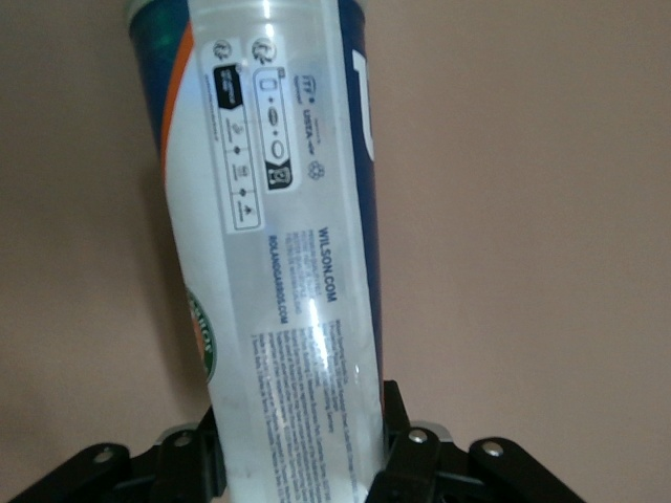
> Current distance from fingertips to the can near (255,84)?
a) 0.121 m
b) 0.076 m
a)
